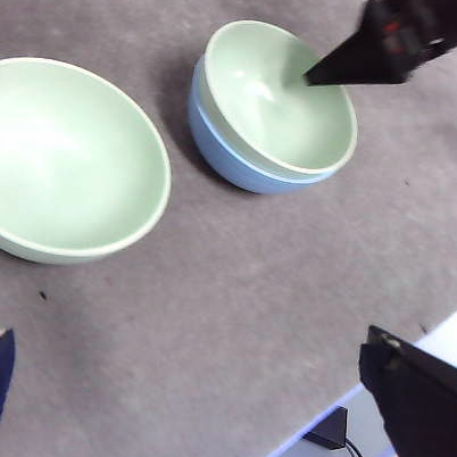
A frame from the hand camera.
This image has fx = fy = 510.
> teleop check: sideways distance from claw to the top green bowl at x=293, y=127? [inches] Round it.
Right by 4 in.
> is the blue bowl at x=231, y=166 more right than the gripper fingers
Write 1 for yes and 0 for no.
1
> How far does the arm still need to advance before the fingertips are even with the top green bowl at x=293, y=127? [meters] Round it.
0.36 m.
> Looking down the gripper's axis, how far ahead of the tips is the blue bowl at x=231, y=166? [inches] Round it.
11 in.
